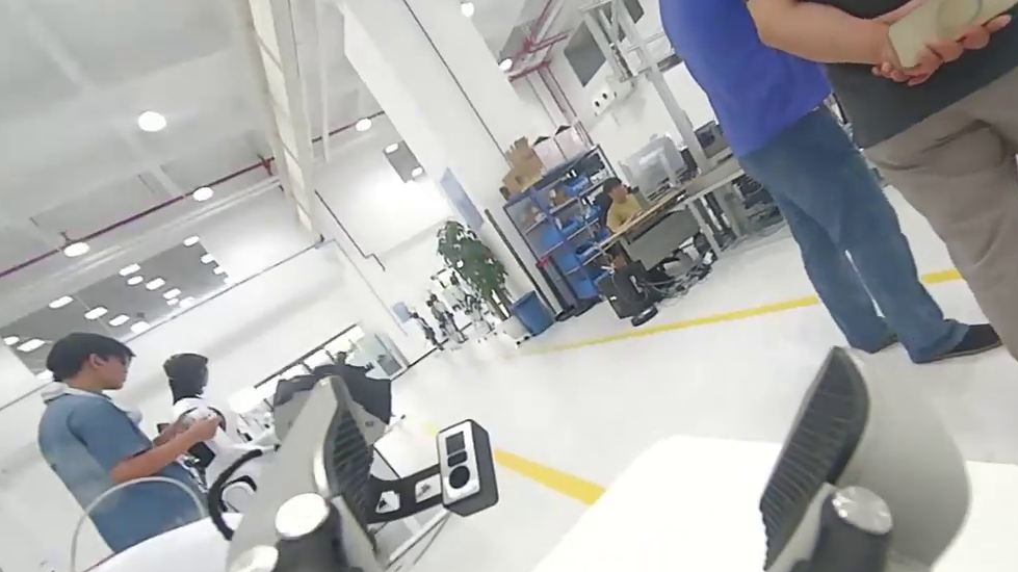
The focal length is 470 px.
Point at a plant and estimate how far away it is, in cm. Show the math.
Position in the image: (464, 251)
Edge pixels: (441, 230), (508, 297)
Apparent span = sqrt((508 - 441)^2 + (297 - 230)^2) = 95 px
Physical span ≈ 124.4 cm
Distance = focal length * physical span / apparent span = 470 * 124.4 / 95 = 615.5 cm
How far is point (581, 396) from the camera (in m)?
3.22
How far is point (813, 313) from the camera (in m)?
2.31
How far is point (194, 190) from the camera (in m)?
5.98
